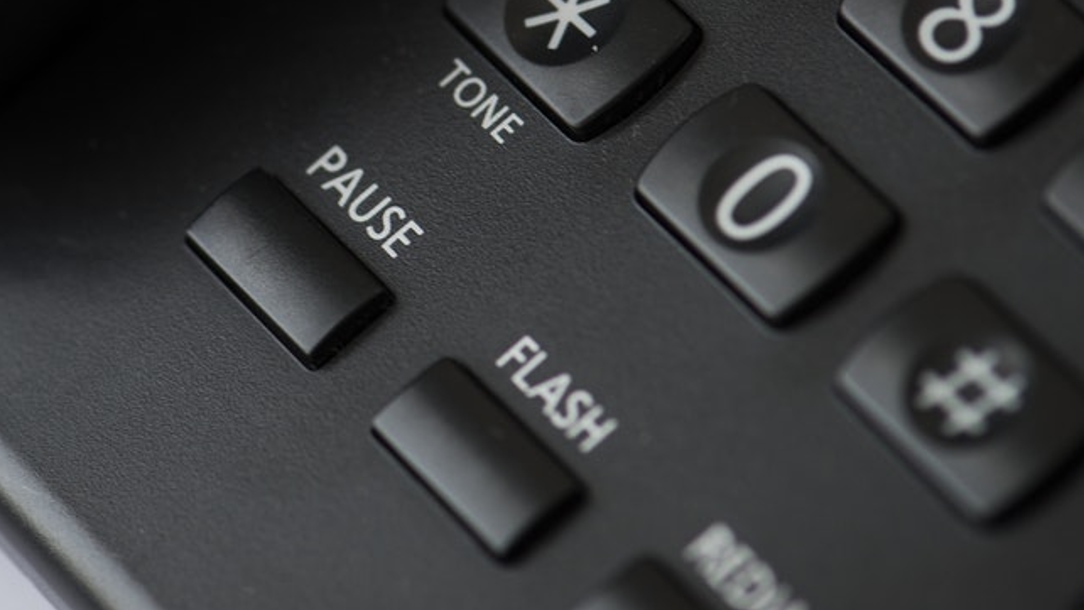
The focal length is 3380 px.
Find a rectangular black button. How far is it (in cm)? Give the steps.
Position in the image: (287, 269)
Edges: (216, 200), (357, 333)
Size in the image = sqrt((357 - 216)^2 + (333 - 200)^2) = 194 px
Actual size: about 1.1 cm
Depth = focal length * actual size / size in the image = 3380 * 1.1 / 194 = 19.2 cm
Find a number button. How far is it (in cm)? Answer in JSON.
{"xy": [968, 27], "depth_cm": 18.4}
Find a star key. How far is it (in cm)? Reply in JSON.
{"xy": [571, 21], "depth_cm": 19.2}
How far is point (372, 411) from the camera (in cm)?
18.7
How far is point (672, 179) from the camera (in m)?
0.187
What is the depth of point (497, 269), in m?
0.189
